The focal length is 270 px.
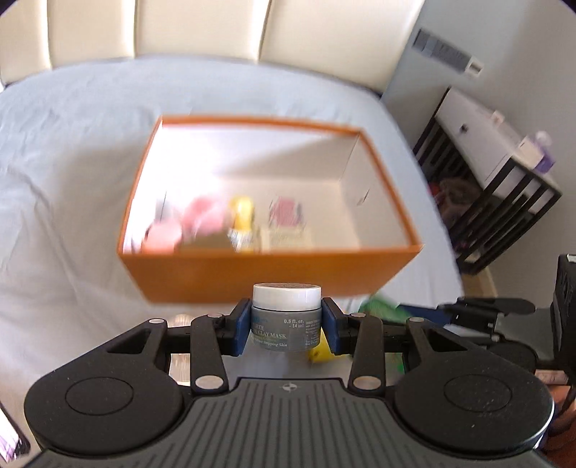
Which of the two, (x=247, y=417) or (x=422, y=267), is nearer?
(x=247, y=417)

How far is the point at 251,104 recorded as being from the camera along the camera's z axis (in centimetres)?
57.8

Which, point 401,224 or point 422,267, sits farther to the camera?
point 422,267

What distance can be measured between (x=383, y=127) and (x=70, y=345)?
811 millimetres

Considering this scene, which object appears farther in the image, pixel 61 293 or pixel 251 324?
pixel 61 293

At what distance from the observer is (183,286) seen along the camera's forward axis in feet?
0.806

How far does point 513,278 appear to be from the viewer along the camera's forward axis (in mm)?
837

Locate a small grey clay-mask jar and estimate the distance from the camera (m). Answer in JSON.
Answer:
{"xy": [286, 317], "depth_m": 0.124}

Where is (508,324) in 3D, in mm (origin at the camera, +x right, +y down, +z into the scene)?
(187, 72, 164)

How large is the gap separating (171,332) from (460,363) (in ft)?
0.323

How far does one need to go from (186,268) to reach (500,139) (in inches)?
36.09

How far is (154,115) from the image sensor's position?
49.4 cm

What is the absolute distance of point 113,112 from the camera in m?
0.483

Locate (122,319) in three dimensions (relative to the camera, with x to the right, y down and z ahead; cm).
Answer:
(-19.4, 9.3, 25.8)

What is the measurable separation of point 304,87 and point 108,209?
0.628 metres

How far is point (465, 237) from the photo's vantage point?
0.852 metres

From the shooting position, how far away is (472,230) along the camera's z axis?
2.710 ft

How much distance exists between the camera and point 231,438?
0.042m
